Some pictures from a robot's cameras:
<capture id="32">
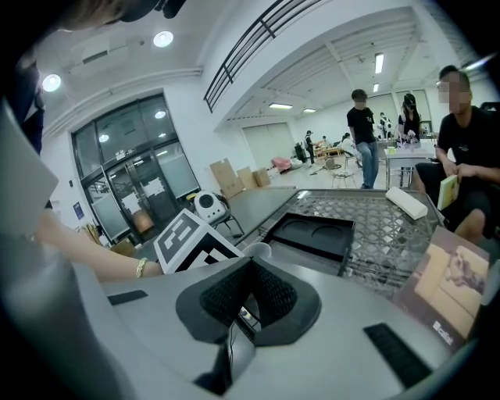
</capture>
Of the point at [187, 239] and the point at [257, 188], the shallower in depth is the point at [187, 239].
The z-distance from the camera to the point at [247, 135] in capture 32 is 4.57m.
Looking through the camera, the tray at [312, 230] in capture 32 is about 0.30m away.
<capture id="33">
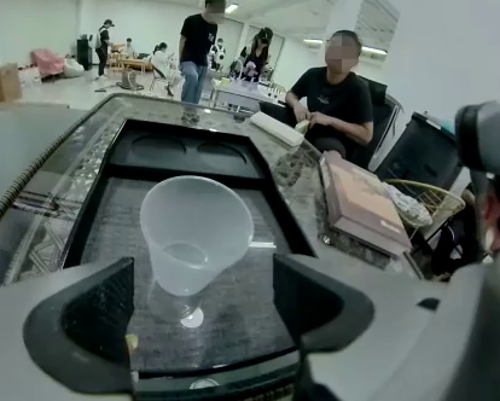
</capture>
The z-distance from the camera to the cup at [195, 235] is 0.15m.
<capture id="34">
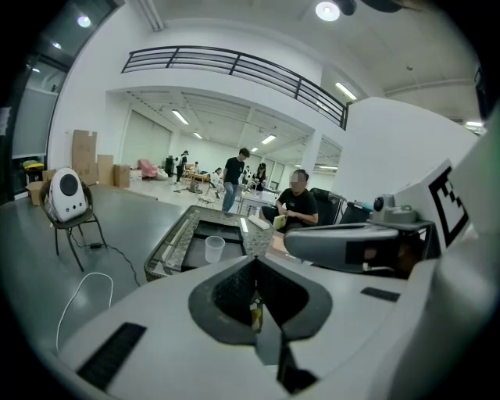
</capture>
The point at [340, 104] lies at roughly 2.24m from the camera.
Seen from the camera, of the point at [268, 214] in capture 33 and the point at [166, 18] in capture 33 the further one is the point at [166, 18] in capture 33.
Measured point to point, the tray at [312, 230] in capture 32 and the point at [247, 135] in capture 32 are 5.09m apart.
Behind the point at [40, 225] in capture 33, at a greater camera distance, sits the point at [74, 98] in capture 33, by 1.77m.
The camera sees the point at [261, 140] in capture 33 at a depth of 0.47m.
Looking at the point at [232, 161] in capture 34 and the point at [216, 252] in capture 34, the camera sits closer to the point at [216, 252] in capture 34.
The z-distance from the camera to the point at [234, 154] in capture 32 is 4.20m.
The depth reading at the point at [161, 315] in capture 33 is 0.12m.
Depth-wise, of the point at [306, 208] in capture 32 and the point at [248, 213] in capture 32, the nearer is the point at [306, 208] in capture 32.
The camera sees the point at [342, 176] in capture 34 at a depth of 2.43m.
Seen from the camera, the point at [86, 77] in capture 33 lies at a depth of 2.71m.
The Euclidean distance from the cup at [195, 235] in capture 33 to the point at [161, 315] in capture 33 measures 0.07m.
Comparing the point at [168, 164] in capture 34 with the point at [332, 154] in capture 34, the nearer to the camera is the point at [332, 154] in capture 34.
